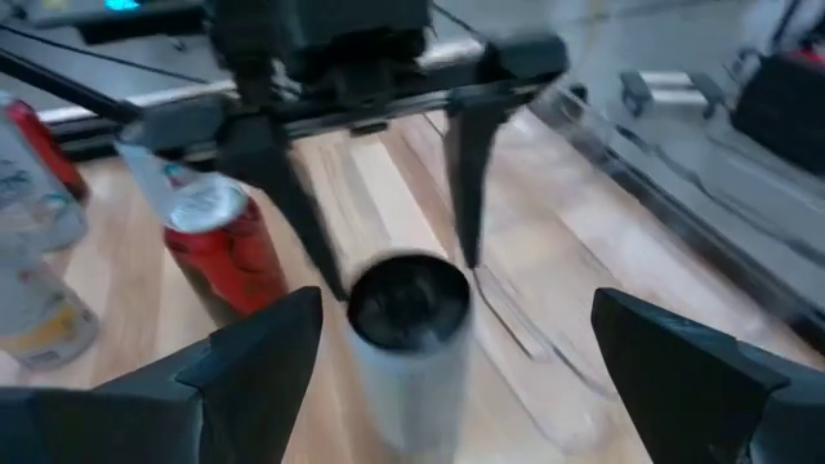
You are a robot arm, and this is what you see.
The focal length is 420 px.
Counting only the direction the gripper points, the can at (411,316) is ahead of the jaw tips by 61 millimeters.
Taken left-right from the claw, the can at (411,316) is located 15 millimeters left.
